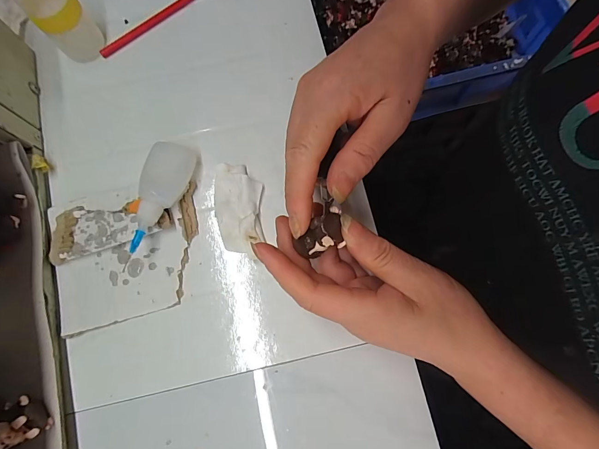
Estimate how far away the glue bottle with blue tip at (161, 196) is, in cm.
26.4
